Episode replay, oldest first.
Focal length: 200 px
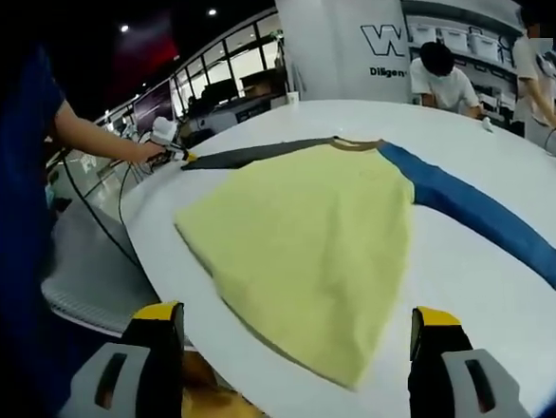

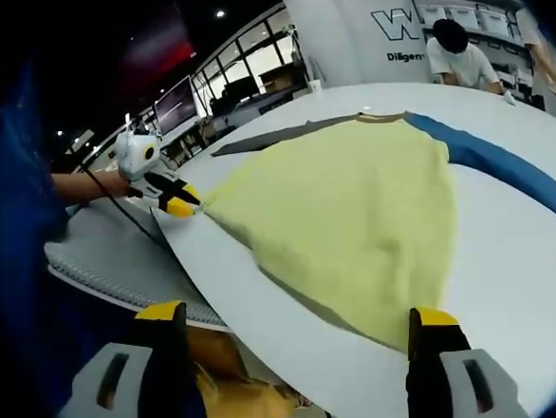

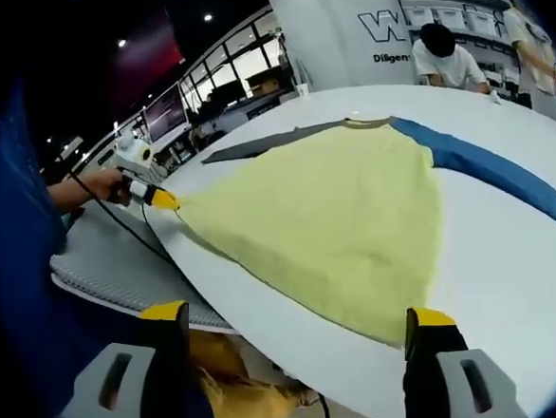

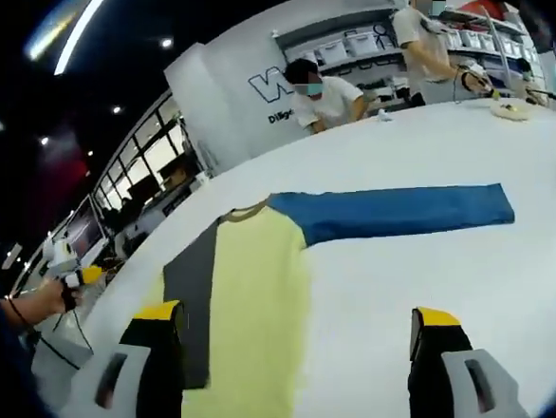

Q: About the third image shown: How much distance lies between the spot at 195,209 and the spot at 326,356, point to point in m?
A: 0.33 meters.
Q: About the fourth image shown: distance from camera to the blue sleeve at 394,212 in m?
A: 0.24 meters.
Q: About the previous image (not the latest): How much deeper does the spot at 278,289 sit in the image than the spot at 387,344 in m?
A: 0.07 meters.
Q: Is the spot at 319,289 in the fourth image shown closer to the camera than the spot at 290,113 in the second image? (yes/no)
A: Yes.
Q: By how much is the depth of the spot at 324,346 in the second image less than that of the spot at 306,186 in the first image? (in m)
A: 0.22 meters.
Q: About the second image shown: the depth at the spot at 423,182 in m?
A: 0.18 meters.
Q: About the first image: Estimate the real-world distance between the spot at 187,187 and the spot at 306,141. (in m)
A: 0.32 meters.
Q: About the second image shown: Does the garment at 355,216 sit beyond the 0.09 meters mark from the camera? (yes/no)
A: Yes.
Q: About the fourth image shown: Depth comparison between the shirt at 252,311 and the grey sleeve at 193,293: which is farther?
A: The grey sleeve.
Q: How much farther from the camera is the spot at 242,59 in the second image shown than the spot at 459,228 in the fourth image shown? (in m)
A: 3.50 meters.
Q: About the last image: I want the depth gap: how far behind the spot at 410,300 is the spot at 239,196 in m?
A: 0.50 meters.
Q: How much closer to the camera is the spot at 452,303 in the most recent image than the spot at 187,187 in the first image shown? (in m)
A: 0.35 meters.
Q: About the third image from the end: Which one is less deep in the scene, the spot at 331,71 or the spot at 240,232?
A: The spot at 240,232.
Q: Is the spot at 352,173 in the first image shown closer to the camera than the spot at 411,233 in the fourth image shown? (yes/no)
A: No.
